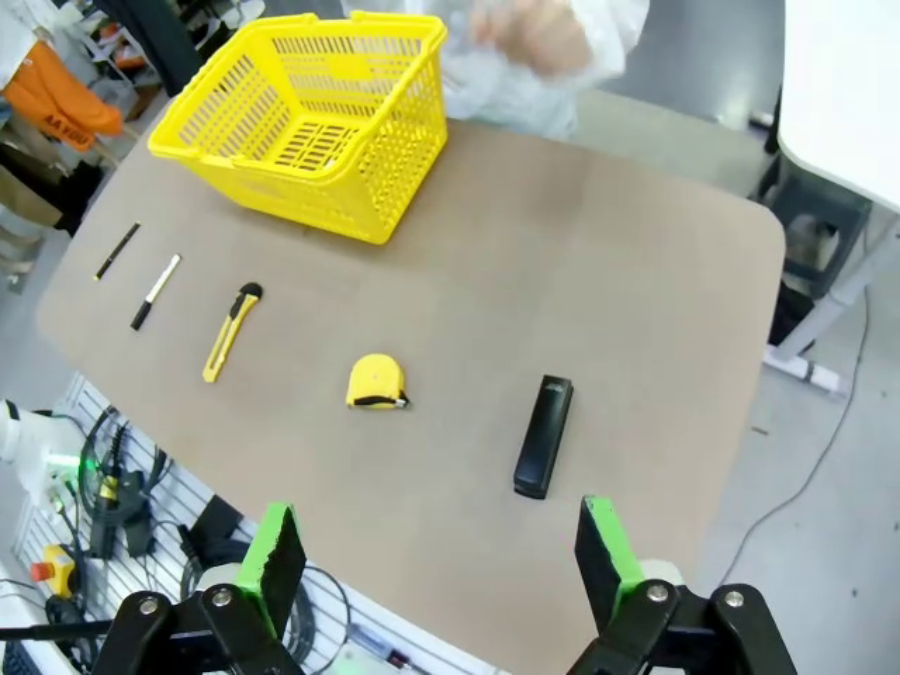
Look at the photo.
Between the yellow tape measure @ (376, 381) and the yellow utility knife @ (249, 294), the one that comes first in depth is the yellow tape measure.
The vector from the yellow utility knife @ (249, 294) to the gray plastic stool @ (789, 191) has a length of 126 centimeters.
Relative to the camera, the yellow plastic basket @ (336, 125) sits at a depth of 73 centimeters.
